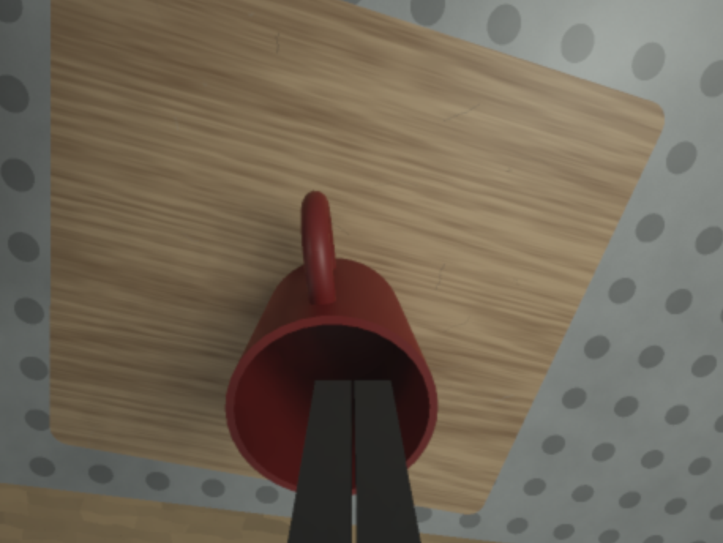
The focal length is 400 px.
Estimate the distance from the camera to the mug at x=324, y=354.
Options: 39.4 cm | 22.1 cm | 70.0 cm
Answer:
22.1 cm
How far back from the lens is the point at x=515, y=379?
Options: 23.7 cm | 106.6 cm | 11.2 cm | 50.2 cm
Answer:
23.7 cm
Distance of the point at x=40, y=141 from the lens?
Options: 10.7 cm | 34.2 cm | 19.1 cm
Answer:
19.1 cm
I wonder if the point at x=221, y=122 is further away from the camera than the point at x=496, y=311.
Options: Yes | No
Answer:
No
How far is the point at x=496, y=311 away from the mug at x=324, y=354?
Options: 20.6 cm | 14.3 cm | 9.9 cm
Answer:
9.9 cm
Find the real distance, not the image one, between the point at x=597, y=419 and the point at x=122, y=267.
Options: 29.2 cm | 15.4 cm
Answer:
29.2 cm
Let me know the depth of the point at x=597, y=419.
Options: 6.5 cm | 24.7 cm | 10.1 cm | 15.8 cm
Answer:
24.7 cm
